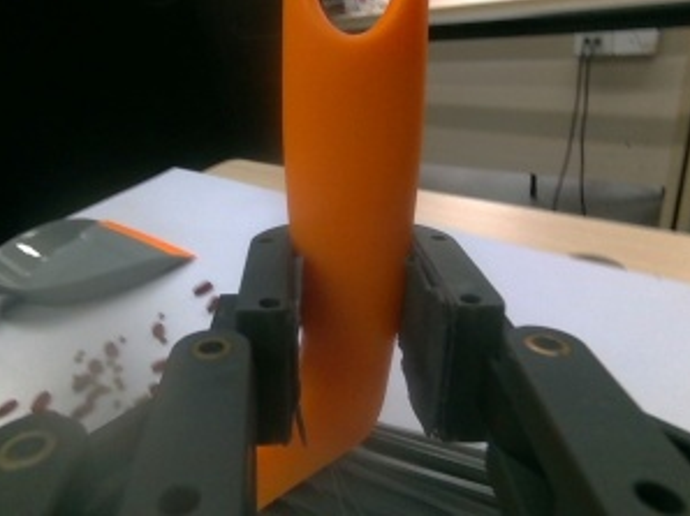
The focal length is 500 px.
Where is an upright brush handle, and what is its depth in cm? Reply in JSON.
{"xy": [357, 135], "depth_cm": 8.1}
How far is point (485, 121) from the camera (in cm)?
145.2
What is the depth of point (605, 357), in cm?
27.9
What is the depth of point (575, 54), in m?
1.24
